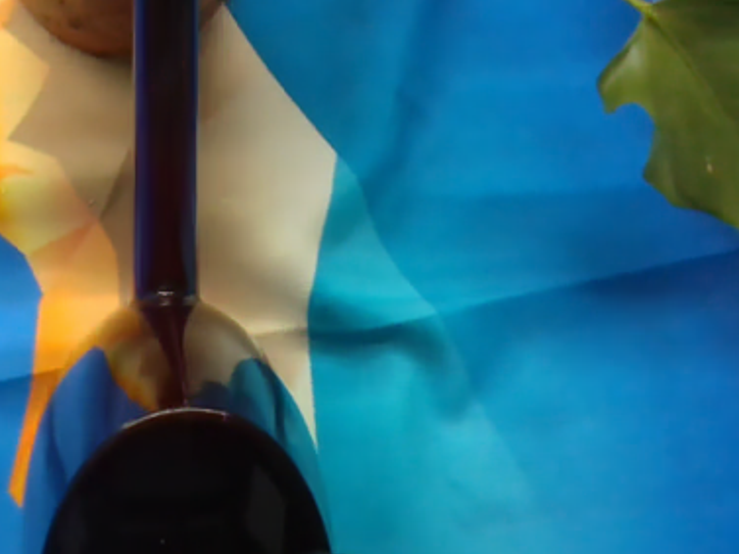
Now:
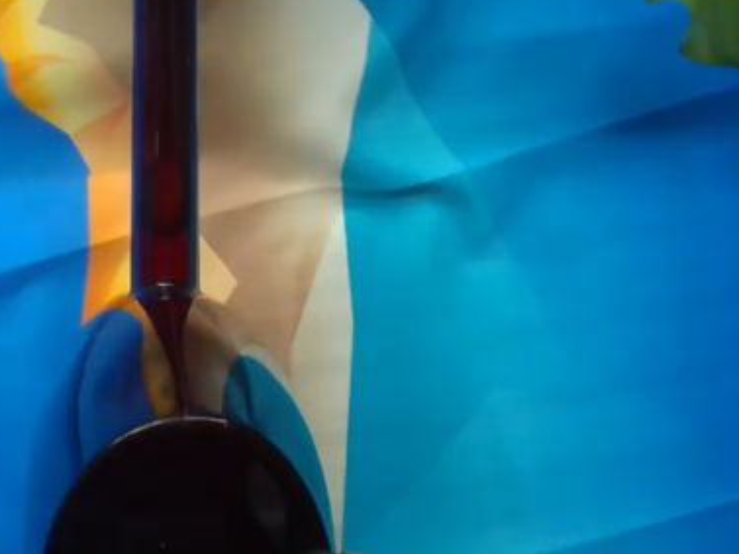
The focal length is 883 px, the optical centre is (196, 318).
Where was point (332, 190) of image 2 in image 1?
[297, 332]
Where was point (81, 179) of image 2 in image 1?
[31, 302]
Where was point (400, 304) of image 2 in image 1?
[375, 463]
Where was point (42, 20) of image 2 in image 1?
[12, 138]
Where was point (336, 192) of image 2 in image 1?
[302, 335]
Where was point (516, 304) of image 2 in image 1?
[503, 472]
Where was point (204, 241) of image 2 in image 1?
hidden
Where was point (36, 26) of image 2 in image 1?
[5, 142]
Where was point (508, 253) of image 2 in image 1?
[490, 412]
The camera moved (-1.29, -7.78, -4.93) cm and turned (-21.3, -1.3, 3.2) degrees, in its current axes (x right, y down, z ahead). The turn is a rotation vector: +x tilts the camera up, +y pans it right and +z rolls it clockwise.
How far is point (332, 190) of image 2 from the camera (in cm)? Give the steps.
Match in image 1: (297, 332)
Lens distortion: small
Corrected for the turn = (297, 332) rotated by (21.3, 1.3, -3.2) degrees = (316, -17)
Shift in y = -17 − 190 = -207 px
Pixels from centre = -17 − 318 = -335 px
Depth = (focal length × move down − pixels from centre × move ahead) ÷ shift = (883 × (-7.78) − (-335) × (-4.93)) ÷ (-207) = (-6869.74 − 1651.55) ÷ (-207) = -8521.29 ÷ (-207) = 41.2 cm
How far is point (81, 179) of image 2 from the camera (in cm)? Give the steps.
Match in image 1: (31, 302)
Lens distortion: small
Corrected for the turn = (31, 302) rotated by (21.3, 1.3, -3.2) degrees = (29, -34)
Shift in y = -34 − 179 = -213 px
Pixels from centre = -34 − 318 = -352 px
Depth = (focal length × move down − pixels from centre × move ahead) ÷ shift = (883 × (-7.78) − (-352) × (-4.93)) ÷ (-213) = (-6869.74 − 1735.36) ÷ (-213) = -8605.1 ÷ (-213) = 40.4 cm
